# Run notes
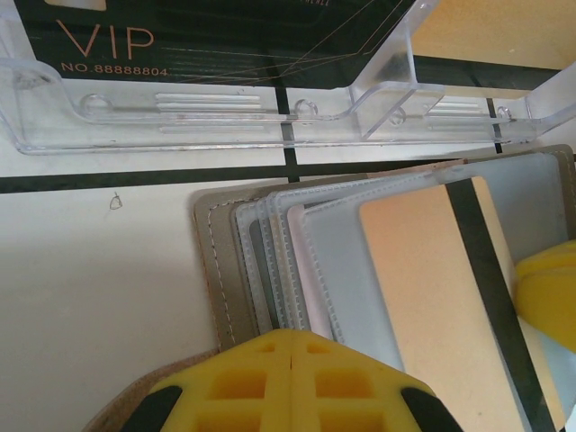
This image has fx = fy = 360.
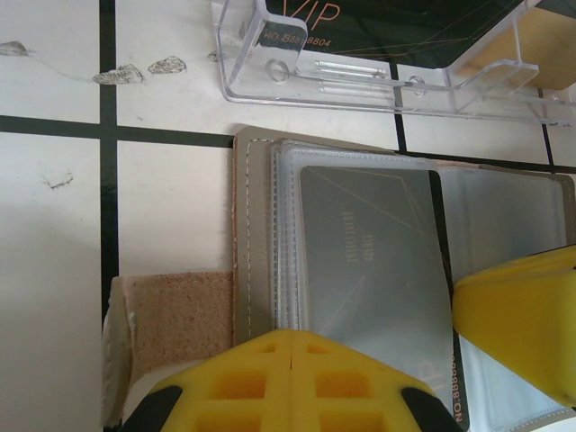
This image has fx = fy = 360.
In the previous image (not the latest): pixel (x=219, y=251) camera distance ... 0.098 m
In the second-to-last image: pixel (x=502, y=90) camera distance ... 0.150 m
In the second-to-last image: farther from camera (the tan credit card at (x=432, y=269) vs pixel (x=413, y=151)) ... Pixel (x=413, y=151)
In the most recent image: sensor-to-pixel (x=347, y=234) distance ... 0.105 m
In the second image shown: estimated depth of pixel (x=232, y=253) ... 0.098 m
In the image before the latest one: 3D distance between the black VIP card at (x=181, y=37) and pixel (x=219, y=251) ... 0.055 m
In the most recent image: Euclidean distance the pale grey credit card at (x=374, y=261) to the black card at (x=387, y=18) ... 0.077 m
